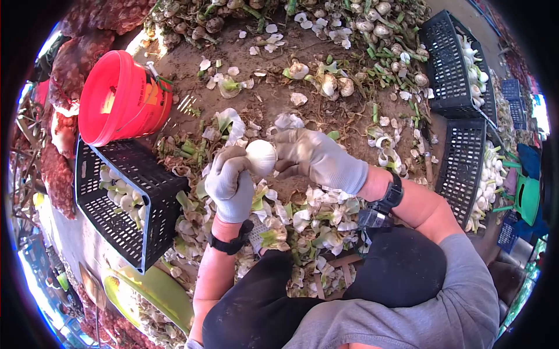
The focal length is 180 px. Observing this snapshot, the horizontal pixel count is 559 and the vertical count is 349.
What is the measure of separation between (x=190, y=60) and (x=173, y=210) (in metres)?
0.48

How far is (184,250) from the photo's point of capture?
1.709ft

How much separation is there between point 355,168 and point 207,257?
0.947ft

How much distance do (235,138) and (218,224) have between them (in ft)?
0.86

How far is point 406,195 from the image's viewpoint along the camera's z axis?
0.25 metres

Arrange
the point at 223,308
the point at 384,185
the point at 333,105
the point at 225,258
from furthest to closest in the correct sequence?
1. the point at 333,105
2. the point at 225,258
3. the point at 384,185
4. the point at 223,308

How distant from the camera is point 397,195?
0.25m

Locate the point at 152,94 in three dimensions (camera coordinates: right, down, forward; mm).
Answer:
(-341, -229, 336)

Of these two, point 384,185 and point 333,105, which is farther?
point 333,105

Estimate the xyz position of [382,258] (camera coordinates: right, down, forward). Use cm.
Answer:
(13.1, 10.1, 19.0)

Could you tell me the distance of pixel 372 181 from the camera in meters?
0.25

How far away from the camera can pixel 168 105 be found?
440 millimetres

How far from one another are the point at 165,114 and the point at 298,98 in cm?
41.3

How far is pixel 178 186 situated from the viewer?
0.43 meters

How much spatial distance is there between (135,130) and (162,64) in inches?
10.51

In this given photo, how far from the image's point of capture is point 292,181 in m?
0.53

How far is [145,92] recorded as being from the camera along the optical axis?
0.31 m

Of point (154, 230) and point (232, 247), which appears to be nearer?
point (232, 247)

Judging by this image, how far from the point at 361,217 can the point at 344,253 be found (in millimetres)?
356

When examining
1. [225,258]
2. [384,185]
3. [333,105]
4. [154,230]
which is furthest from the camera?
[333,105]

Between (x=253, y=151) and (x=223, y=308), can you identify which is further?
(x=253, y=151)

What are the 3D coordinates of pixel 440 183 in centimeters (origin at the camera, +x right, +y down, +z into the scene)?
(61.4, 1.0, 48.3)

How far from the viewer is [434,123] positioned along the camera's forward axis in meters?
0.46
